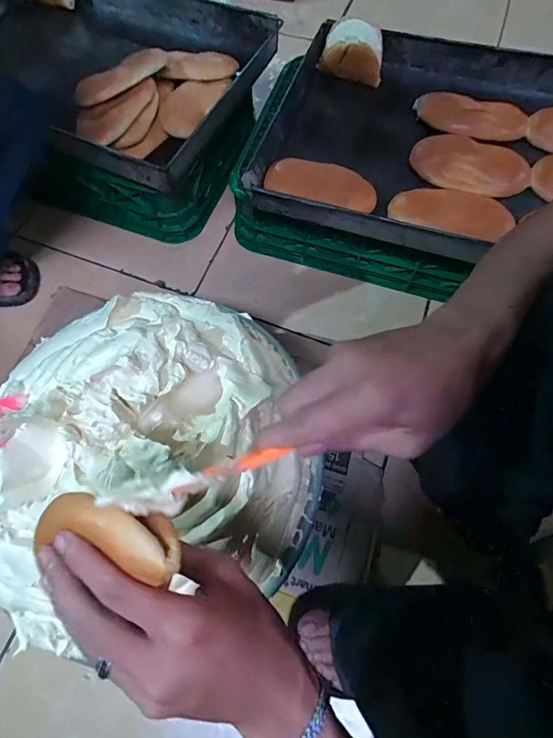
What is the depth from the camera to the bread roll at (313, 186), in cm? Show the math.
Edge pixels: (266, 172), (377, 197)
Real size across the view ≈ 18.1 cm
Apparent size = √((377 − 266)² + (197 − 172)²) = 114 px
Focal length ≈ 400 px
Distance from the camera = focal length × real size / apparent size = 400 × 18.1 / 114 = 63.5 cm
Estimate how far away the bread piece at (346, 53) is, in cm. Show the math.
Edge pixels: (319, 59), (380, 77)
Real size across the view ≈ 11.5 cm
Apparent size = √((380 − 319)² + (77 − 59)²) = 64 px
Distance from the camera = focal length × real size / apparent size = 400 × 11.5 / 64 = 71.9 cm
